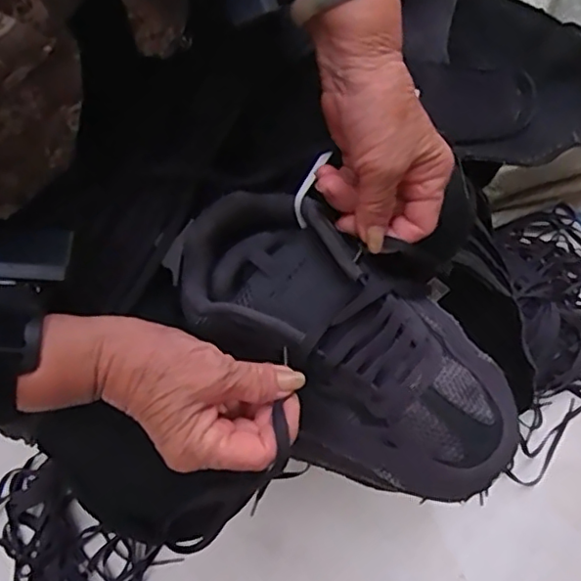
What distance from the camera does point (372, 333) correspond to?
0.366 m

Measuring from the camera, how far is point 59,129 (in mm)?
350

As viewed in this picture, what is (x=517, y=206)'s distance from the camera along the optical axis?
31.54 inches

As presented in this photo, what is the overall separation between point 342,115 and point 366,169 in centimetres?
3.5

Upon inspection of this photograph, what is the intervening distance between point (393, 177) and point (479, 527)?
1.907 ft

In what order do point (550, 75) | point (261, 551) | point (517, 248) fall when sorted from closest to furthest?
point (550, 75), point (261, 551), point (517, 248)

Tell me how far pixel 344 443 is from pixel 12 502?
499 mm

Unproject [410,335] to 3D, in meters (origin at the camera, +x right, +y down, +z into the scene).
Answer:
(0.075, 0.028, 0.371)

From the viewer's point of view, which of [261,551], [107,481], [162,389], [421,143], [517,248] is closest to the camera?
[162,389]

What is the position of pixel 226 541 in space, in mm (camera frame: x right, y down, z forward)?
(-80, 312, 742)

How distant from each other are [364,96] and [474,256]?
362 millimetres

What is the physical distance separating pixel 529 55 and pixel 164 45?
32.1 centimetres

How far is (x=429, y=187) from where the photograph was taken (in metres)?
0.353

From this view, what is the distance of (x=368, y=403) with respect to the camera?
0.372 m

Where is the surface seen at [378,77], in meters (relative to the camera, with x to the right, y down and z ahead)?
(0.048, -0.116, 0.324)

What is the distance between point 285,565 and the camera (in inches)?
29.08

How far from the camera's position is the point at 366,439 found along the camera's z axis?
389 mm

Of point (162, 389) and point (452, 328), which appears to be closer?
point (162, 389)

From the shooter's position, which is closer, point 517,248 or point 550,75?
point 550,75

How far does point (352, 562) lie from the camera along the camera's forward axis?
747 mm

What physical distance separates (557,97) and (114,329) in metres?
0.406

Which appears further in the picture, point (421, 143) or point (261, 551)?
point (261, 551)

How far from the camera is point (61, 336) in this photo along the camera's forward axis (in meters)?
0.302
